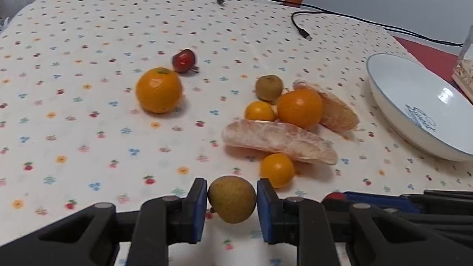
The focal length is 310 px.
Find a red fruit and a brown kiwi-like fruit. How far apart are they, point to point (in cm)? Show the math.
Red fruit: pixel (183, 61), depth ≈ 29.9 cm
Brown kiwi-like fruit: pixel (231, 195), depth ≈ 15.0 cm
Offset across the image ≈ 10.5 cm
Depth offset = 29.9 - 15.0 = 14.9 cm
Distance = sqrt(offset across the image^2 + depth offset^2) = sqrt(10.5^2 + 14.9^2) = 18.2 cm
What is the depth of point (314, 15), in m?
0.599
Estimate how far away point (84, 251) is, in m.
0.064
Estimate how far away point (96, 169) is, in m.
0.197
